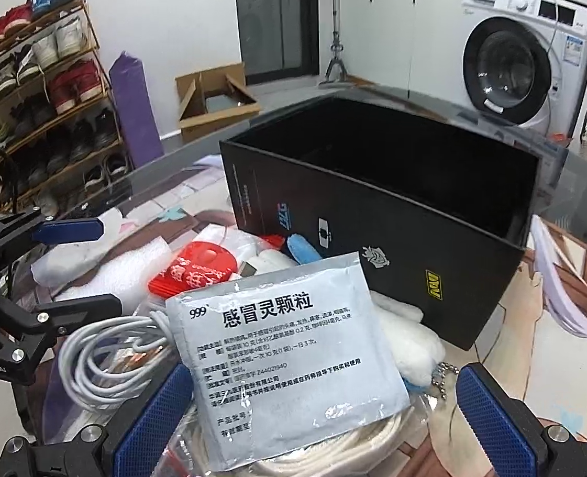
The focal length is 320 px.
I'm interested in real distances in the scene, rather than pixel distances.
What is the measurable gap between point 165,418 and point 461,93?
1707 mm

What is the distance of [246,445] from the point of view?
0.10 meters

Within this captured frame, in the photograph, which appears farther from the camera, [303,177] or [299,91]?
[299,91]

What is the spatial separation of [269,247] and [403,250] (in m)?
0.09

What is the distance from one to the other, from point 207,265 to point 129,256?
0.204 ft

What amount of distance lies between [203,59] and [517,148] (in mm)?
1495

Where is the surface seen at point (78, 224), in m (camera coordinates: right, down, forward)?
(-0.166, -0.016, 0.208)

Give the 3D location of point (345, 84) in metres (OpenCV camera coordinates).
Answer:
(0.356, -1.148, 2.155)

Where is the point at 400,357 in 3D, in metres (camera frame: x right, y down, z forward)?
(0.047, 0.052, 0.129)

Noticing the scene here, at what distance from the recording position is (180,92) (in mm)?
1339

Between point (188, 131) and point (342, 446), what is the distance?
124.2 centimetres

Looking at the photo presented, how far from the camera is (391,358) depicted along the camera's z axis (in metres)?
0.12

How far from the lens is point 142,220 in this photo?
26.6 centimetres

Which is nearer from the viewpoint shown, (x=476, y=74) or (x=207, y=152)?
(x=207, y=152)

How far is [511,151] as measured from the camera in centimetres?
17.2

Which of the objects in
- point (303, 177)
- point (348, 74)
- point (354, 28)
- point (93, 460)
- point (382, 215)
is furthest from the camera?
point (348, 74)

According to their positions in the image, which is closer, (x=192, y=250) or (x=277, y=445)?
(x=277, y=445)

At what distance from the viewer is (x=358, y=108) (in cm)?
24.0

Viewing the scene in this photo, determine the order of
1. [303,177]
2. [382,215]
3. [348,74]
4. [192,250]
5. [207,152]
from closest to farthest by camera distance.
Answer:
[382,215]
[303,177]
[192,250]
[207,152]
[348,74]

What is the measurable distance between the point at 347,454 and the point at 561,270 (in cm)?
20.8

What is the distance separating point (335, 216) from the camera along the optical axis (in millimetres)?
158

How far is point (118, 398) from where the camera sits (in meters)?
0.11

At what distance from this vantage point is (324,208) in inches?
6.33
